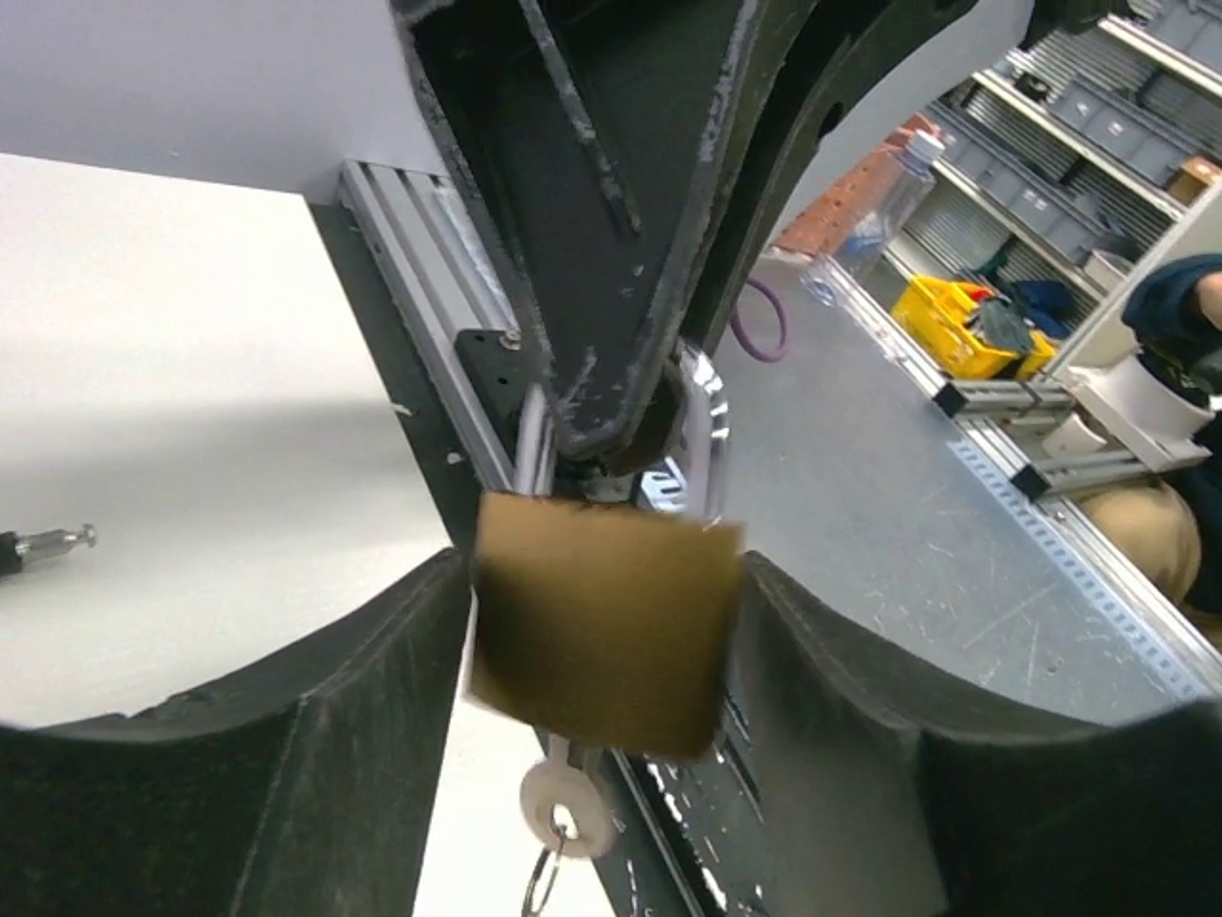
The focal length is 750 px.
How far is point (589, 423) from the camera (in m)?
0.120
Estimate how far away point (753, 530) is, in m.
0.476
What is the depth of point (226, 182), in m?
0.545
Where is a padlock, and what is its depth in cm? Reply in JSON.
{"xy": [602, 650], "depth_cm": 12.7}
